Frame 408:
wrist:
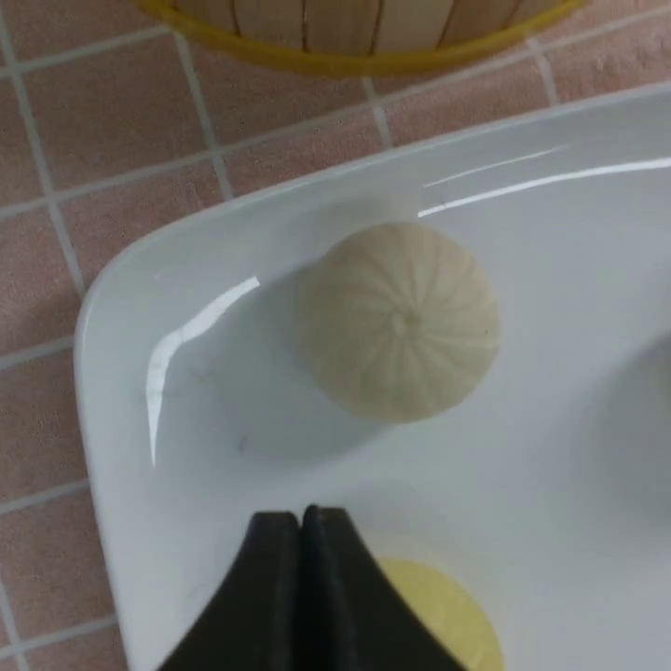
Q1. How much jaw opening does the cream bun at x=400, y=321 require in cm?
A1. 4.9 cm

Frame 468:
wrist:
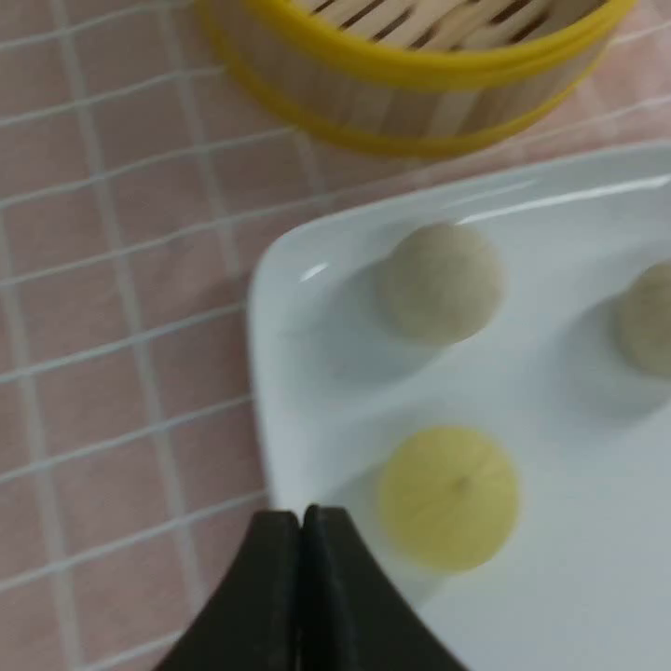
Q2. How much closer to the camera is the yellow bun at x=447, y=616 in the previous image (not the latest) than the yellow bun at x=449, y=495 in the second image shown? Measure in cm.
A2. 10.4 cm

